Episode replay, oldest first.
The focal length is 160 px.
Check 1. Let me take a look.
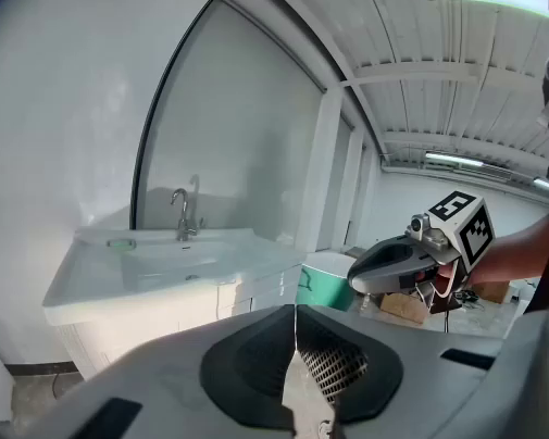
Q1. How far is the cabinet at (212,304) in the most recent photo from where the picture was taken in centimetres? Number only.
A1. 49.6

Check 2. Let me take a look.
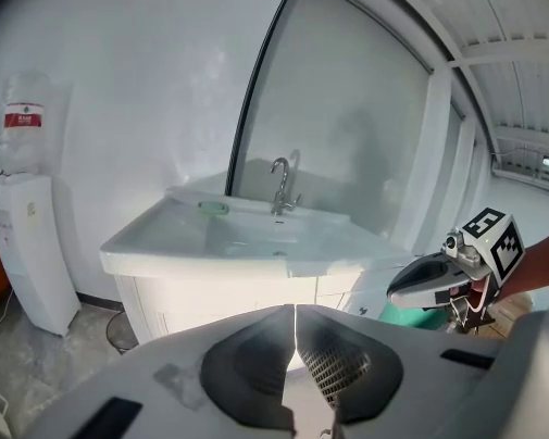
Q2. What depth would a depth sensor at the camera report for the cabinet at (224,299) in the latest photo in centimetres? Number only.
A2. 36.5

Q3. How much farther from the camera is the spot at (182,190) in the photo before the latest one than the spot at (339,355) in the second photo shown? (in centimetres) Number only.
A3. 63.4

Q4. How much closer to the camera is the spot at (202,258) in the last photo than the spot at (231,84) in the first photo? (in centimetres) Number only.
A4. 67.7

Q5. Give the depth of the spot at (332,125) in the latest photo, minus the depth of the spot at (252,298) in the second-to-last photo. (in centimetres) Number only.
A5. 28.5

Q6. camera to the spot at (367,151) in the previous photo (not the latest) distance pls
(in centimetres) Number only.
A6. 314.4

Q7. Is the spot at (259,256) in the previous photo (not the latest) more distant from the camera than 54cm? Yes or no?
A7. Yes

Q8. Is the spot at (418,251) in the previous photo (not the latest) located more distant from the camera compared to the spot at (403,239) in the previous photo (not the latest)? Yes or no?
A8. No

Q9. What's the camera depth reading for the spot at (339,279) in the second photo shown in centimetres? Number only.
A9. 44.6

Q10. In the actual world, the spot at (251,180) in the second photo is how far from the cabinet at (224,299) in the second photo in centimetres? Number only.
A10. 66.0

